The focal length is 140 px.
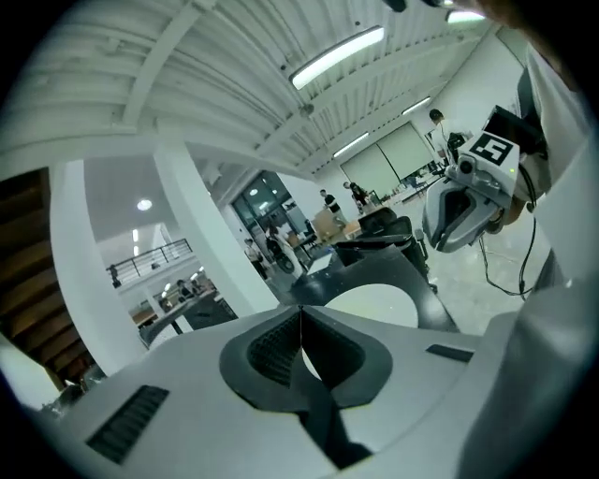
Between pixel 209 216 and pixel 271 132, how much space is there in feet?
6.171

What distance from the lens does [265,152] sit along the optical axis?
2095mm

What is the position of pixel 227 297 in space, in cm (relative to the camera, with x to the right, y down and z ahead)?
(-49.2, 40.8, 86.6)

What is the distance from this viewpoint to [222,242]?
0.878m

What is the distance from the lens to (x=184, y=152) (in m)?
0.892

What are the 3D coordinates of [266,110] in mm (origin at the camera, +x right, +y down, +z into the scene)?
(-433, -1656, 1440)

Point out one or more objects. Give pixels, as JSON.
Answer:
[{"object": "plate", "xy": [374, 304]}]

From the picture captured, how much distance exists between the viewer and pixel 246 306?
83.9 centimetres

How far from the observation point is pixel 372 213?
1070mm

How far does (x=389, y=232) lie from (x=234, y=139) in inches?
85.31

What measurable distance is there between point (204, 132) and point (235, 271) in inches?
61.76

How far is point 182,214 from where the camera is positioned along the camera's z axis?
81.7cm

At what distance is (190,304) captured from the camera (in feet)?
2.907

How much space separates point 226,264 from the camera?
2.724ft

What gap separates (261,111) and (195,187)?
4.635 feet
